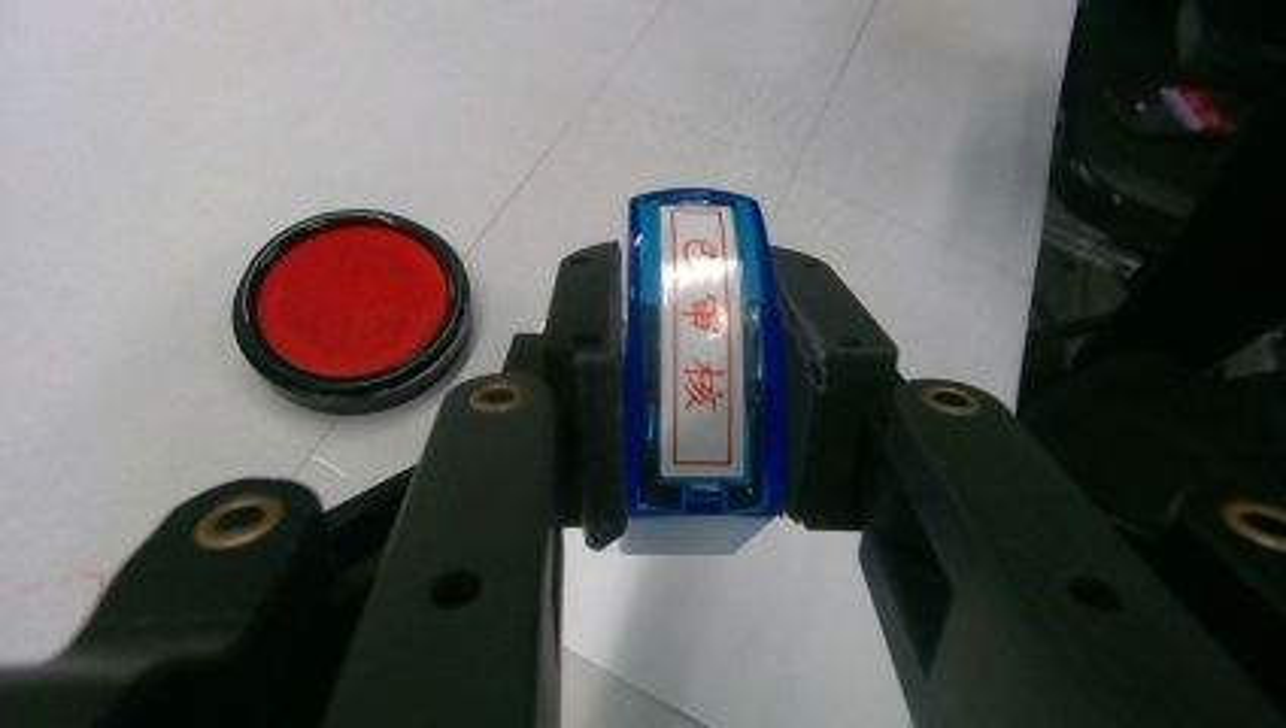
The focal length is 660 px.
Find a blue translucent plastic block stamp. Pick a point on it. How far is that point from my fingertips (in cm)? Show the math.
Where the fingertips would meet: at (671, 335), depth ≈ 10.8 cm
Blue translucent plastic block stamp: at (702, 329), depth ≈ 9.7 cm
Ahead = object depth - fingertip depth = 9.7 - 10.8 = -1.1 cm
Right of the fingertips ≈ 0.4 cm
Down from the fingertips ≈ -0.1 cm
Straight-line distance = √(ahead² + right² + down²) = √((-1.1)² + 0.4² + (-0.1)²) = 1.2 cm
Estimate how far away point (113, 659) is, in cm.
4.2
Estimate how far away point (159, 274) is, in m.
0.209
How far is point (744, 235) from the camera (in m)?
0.101
